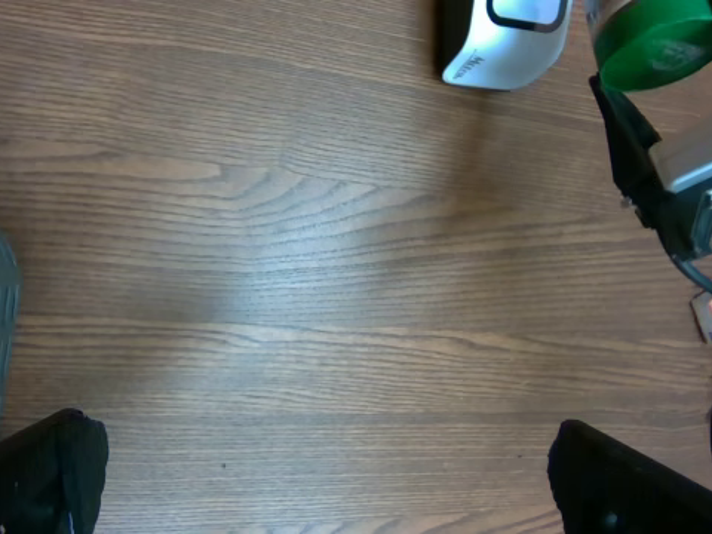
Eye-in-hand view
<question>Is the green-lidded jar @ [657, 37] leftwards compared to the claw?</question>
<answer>no</answer>
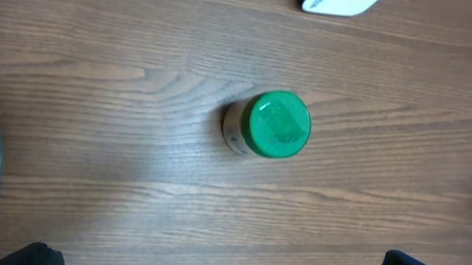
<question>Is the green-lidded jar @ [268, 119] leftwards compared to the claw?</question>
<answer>no</answer>
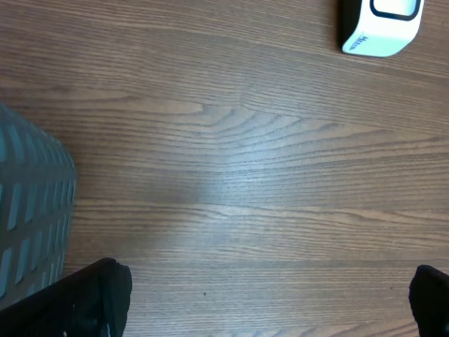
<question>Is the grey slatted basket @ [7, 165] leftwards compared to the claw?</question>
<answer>yes</answer>
